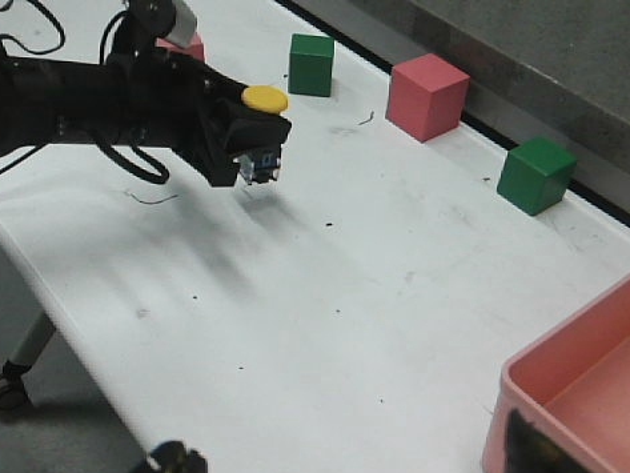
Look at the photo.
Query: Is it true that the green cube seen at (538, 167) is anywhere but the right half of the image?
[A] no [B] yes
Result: [A]
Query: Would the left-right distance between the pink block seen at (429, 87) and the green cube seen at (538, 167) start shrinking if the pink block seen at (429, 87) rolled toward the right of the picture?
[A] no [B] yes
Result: [B]
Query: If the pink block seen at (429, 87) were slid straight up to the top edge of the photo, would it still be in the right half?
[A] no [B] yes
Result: [B]
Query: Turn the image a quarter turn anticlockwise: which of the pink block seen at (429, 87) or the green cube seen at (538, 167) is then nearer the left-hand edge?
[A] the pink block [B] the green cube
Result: [A]
